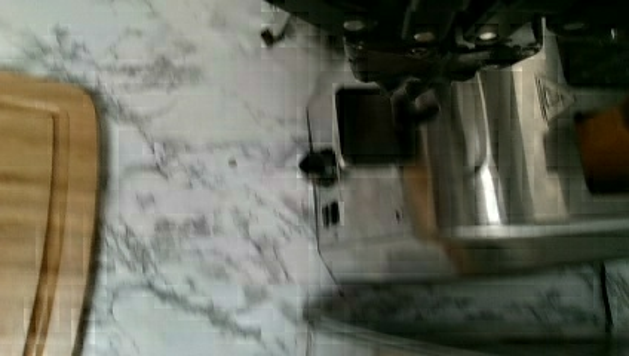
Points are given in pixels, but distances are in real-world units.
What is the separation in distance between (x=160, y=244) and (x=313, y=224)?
4.29 inches

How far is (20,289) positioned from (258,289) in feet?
0.47

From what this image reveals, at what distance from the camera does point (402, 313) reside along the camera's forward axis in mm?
354

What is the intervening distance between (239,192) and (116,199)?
0.268ft

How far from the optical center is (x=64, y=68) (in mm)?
313

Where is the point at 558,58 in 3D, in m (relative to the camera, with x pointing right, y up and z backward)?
(0.100, 0.048, -0.194)

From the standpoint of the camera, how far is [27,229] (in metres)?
0.27

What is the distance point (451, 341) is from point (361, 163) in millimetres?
95

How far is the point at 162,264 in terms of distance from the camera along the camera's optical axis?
308mm

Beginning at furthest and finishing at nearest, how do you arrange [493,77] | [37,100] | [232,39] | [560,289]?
[560,289], [232,39], [37,100], [493,77]

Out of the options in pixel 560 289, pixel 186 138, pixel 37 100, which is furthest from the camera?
pixel 560 289

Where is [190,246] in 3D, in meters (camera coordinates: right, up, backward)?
(-0.090, -0.051, -0.315)

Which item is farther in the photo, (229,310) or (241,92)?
(241,92)

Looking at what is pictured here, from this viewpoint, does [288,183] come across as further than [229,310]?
Yes

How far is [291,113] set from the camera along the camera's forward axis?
14.01 inches

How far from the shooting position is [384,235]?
0.740 feet

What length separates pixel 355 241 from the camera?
25.8 cm

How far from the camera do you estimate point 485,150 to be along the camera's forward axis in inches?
7.37

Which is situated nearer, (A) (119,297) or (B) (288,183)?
(A) (119,297)

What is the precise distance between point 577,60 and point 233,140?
0.745ft

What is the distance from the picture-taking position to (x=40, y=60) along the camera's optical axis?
31.0cm

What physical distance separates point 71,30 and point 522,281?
40.4 cm

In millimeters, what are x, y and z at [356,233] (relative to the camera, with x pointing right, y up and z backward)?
(20, -34, -256)
